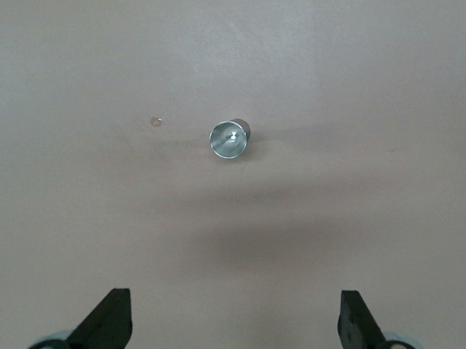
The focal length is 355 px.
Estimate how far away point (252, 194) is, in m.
0.584
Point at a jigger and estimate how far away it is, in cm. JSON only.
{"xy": [230, 139], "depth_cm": 46.0}
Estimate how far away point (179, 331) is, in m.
0.631
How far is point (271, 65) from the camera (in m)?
0.548
